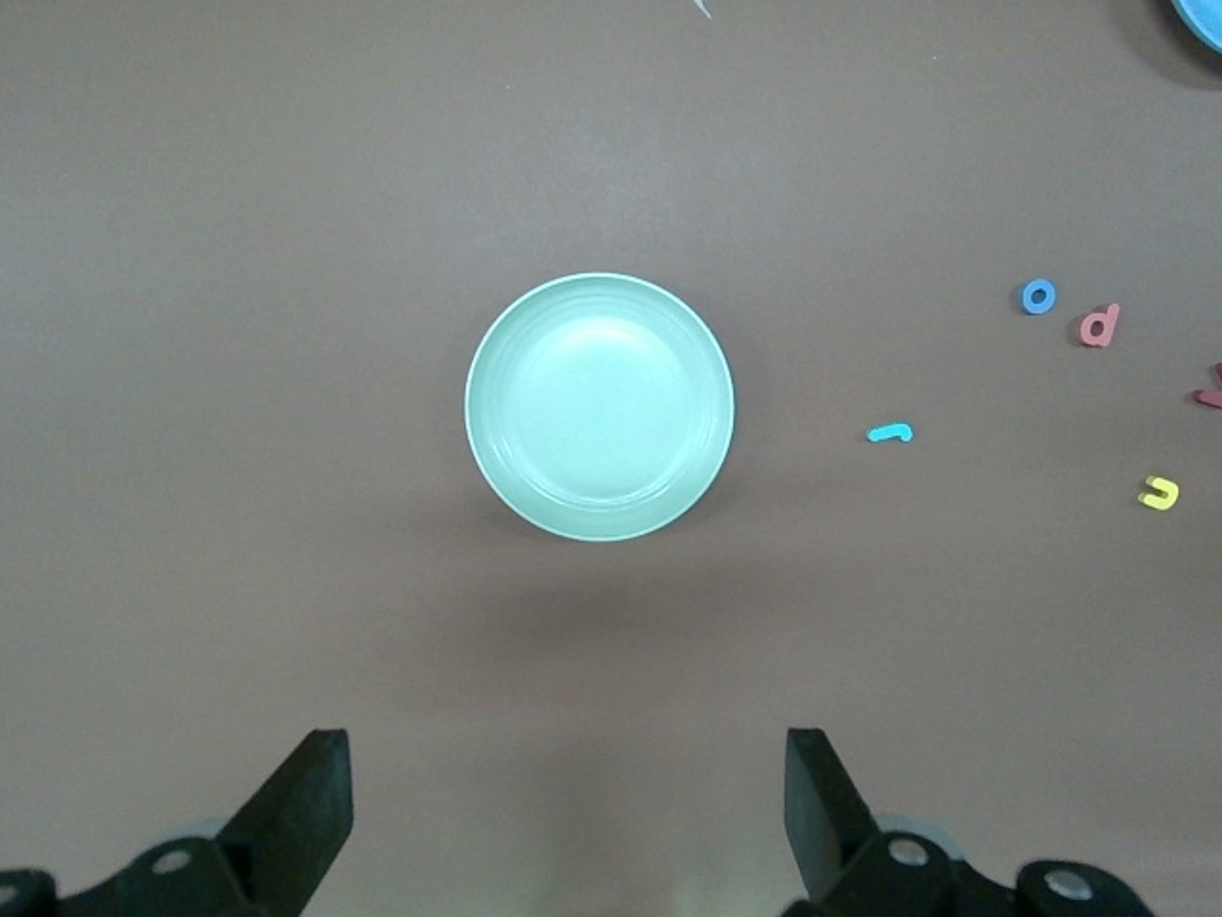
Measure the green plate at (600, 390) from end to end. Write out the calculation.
True size ≈ 19.4 cm
Edge pixels: (466, 406), (732, 406)
Apparent size = 732 − 466 = 266 px
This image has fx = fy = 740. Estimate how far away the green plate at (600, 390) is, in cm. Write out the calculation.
Distance = focal length × true size ÷ apparent size = 740 × 19.4 ÷ 266 = 54.0 cm
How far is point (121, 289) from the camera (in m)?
0.550
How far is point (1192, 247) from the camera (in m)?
0.544
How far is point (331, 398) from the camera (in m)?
0.565
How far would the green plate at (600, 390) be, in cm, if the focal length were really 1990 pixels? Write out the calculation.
Distance = focal length × true size ÷ apparent size = 1990 × 19.4 ÷ 266 = 145.1 cm
